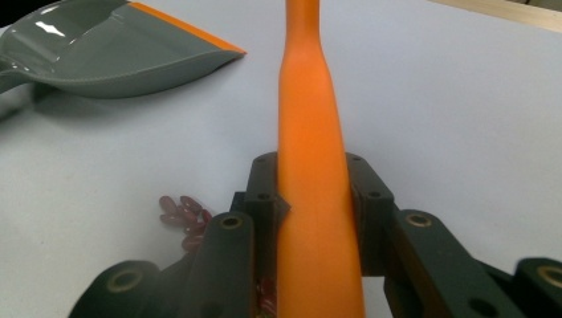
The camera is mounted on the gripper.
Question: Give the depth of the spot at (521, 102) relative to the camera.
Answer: about 20.7 centimeters

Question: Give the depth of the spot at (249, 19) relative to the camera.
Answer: about 30.1 centimeters

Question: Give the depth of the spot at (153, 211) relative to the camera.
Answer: about 16.4 centimeters

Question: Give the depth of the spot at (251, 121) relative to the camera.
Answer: about 20.6 centimeters

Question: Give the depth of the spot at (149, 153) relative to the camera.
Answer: about 19.2 centimeters

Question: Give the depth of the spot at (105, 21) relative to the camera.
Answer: about 30.6 centimeters

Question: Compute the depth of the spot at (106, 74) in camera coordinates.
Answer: about 24.7 centimeters

